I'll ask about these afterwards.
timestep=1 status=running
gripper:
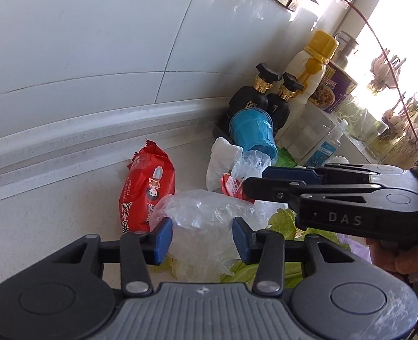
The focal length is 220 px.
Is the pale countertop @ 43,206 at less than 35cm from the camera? yes
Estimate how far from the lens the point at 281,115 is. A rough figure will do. Somewhere near 36cm.
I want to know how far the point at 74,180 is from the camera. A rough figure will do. It's 23cm away.
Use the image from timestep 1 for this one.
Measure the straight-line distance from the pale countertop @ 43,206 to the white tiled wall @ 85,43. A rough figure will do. Best guess: 18cm.
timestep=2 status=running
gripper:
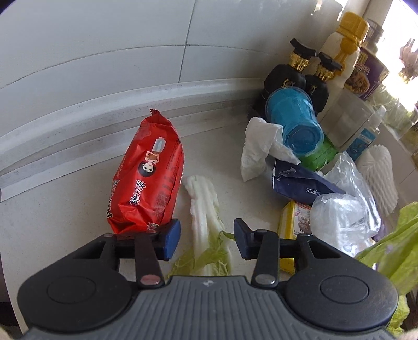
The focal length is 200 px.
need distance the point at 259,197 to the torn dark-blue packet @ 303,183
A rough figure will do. I get 5cm.
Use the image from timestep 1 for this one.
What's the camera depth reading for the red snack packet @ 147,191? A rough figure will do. About 20cm from the camera.
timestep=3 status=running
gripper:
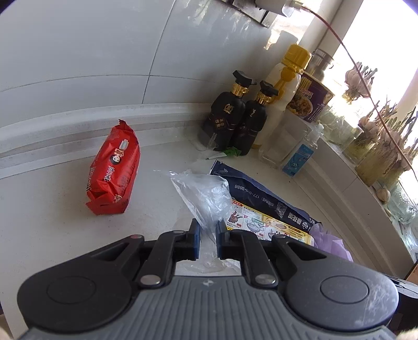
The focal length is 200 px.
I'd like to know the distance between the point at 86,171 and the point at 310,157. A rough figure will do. My estimate is 42cm.
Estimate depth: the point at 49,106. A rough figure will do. Maybe 17cm.
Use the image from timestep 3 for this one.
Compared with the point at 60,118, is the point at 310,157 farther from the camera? yes
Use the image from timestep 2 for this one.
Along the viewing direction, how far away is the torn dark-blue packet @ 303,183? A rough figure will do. Estimated at 19cm.
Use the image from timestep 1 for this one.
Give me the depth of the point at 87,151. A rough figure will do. The camera is 24cm from the point at 87,151.
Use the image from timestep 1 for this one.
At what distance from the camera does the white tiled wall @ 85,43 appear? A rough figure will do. About 15cm.
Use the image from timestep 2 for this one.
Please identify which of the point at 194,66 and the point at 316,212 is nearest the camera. The point at 316,212 is in front.
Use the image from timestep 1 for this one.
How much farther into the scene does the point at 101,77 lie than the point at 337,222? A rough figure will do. Roughly 9cm.
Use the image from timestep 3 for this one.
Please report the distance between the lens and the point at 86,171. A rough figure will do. 23cm from the camera.
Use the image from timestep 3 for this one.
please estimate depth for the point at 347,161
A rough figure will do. It's 35cm away.
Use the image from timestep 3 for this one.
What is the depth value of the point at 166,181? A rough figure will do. The point at 166,181 sits about 27cm away.
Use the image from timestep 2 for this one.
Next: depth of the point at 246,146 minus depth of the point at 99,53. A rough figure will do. 7cm behind.
